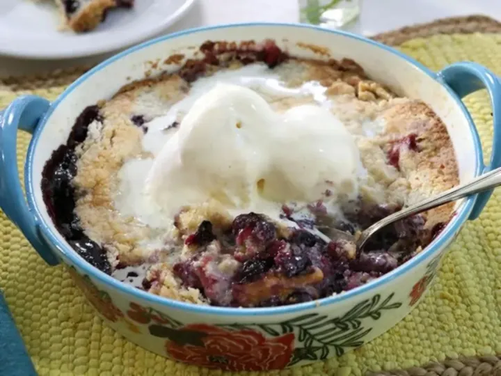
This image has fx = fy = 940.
please estimate depth for the blue rim of dish
[centimeters] Roughly is fine.
41
Let me know the length of the blue rim of dish. [centimeters] Roughly is fine.
20
Check the length of the dump cake seen at (248, 177). [centimeters] Roughly is fine.
22
